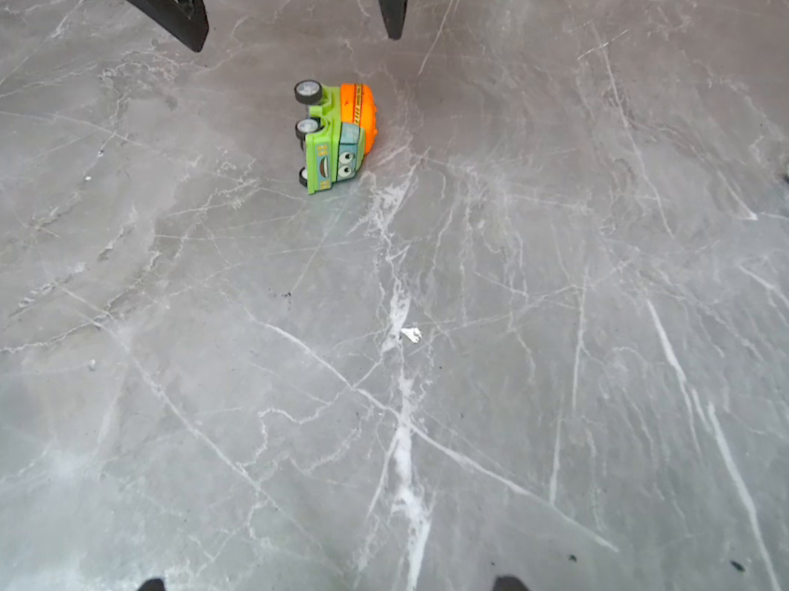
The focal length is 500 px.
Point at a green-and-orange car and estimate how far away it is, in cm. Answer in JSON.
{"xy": [334, 133], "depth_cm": 22.0}
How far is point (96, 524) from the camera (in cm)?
16.7
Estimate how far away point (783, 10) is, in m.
0.28
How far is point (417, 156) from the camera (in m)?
0.24
